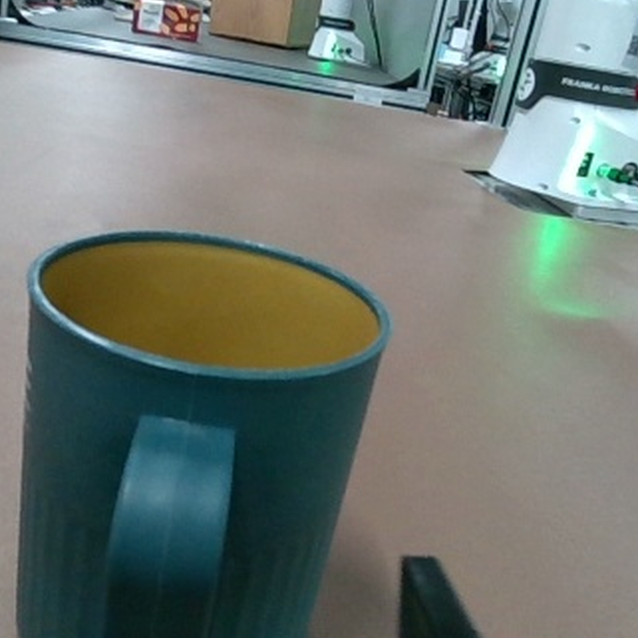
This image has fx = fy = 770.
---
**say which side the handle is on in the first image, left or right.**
Left.

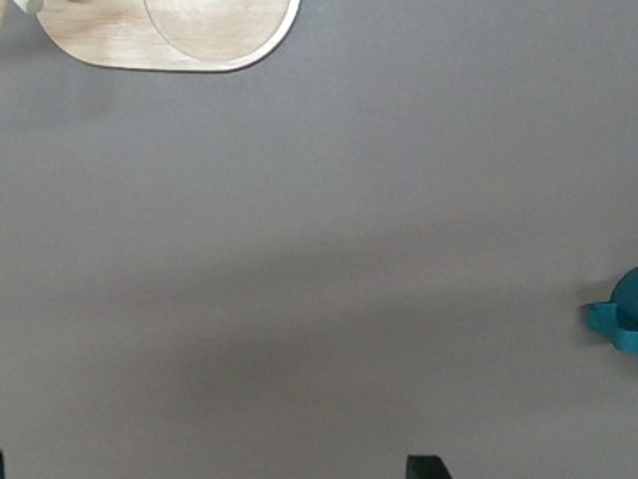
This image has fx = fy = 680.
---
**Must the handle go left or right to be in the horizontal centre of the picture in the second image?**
Left.

